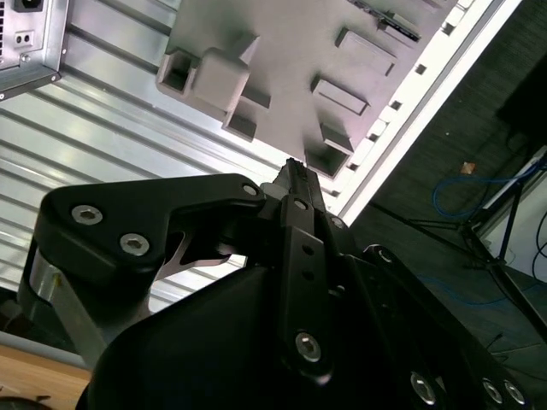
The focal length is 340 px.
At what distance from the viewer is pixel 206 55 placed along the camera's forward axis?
194mm

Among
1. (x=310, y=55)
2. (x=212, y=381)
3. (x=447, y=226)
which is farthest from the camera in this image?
(x=447, y=226)

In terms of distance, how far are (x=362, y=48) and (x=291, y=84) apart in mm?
74

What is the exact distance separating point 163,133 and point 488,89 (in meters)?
1.173

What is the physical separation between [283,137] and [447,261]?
142.1 centimetres

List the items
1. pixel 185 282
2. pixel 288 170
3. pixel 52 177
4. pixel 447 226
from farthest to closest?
pixel 447 226
pixel 185 282
pixel 52 177
pixel 288 170

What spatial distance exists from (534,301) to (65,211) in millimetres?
2051

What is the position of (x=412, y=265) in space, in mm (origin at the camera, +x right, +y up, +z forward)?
(632, -285, 1524)

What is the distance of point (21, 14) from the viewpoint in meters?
0.276

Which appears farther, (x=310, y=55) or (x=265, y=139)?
(x=265, y=139)

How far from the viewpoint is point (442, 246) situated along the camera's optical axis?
1.461 meters

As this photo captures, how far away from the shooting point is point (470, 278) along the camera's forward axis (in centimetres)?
156.1

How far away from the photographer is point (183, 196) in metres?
0.098

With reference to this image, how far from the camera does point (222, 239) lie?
0.113 metres

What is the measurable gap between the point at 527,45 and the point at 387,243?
0.843m

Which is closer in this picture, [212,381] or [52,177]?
[212,381]

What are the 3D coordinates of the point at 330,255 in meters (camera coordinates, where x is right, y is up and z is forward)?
(0.019, -0.018, 0.112)

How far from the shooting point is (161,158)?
390 millimetres

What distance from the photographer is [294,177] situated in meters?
0.152

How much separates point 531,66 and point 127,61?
4.177 feet

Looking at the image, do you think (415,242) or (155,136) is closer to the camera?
(155,136)

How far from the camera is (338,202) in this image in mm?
411

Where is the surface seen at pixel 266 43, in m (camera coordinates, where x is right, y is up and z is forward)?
(-0.006, 0.148, 0.316)
